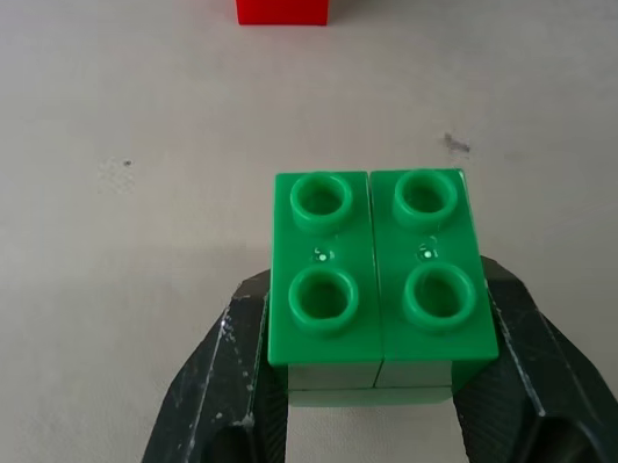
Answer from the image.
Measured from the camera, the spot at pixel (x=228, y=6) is 6 inches away.
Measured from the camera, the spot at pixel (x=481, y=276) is 3 inches away.
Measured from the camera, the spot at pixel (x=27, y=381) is 4 inches away.
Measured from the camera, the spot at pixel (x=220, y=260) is 4 inches away.
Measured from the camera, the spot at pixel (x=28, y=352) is 4 inches away.
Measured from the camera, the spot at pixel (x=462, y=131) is 5 inches away.
